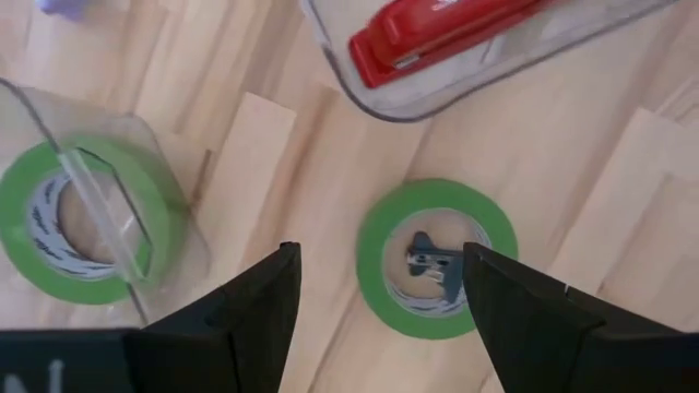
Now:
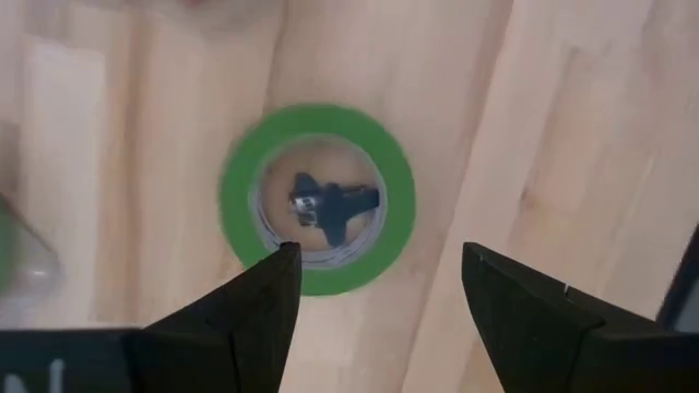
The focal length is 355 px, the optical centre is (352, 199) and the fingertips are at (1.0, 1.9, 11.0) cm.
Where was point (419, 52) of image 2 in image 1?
[539, 156]
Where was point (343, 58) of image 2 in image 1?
[477, 150]
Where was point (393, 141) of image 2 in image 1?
[506, 219]
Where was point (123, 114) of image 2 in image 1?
[295, 160]
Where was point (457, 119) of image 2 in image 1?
[559, 212]
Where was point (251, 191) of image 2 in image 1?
[388, 244]
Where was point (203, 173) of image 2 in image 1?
[343, 218]
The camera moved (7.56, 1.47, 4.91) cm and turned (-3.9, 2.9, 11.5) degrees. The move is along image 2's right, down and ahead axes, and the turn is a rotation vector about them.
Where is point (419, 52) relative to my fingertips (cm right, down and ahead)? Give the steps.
Same point in image 1: (539, 156)
Lens distortion: small
Without the rotation = (539, 156) rotated by (3.9, -2.9, -11.5) degrees = (505, 98)
Disparity in x = 505 - 419 = 86 px
Pixels from centre = 505 - 352 = 153 px
Depth = (focal length * move right - pixels from centre * move ahead) / disparity = (355 * 7.56 - 153 * 4.91) / 86 = (2683.8 - 751.23) / 86 = 1932.57 / 86 = 22.5 cm
Right of the camera = (x - centre x) * depth / focal length = (419 - 352) * 22.5 / 355 = 4.2 cm
Down from the camera = (y - centre y) * depth / focal length = (52 - 199) * 22.5 / 355 = -9.3 cm
From the fingertips = (right, down, depth) - fingertips = (4.2, -9.3, 22.5) - (1.0, 1.9, 11.0) = (3.2, -11.2, 11.5) cm
Would closing now pinch that exact spot? no
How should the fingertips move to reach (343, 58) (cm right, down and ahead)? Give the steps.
Same point in image 1: (477, 150)
Lens distortion: small
Without the rotation = (477, 150) rotated by (3.9, -2.9, -11.5) degrees = (444, 104)
Disparity in x = 444 - 343 = 101 px
Pixels from centre = 444 - 352 = 92 px
Depth = (focal length * move right - pixels from centre * move ahead) / disparity = (355 * 7.56 - 92 * 4.91) / 101 = (2683.8 - 451.72) / 101 = 2232.08 / 101 = 22.1 cm
Right of the camera = (x - centre x) * depth / focal length = (343 - 352) * 22.1 / 355 = -0.6 cm
Down from the camera = (y - centre y) * depth / focal length = (58 - 199) * 22.1 / 355 = -8.8 cm
From the fingertips = (right, down, depth) - fingertips = (-0.6, -8.8, 22.1) - (1.0, 1.9, 11.0) = (-1.6, -10.7, 11.1) cm
Would closing now pinch that exact spot? no
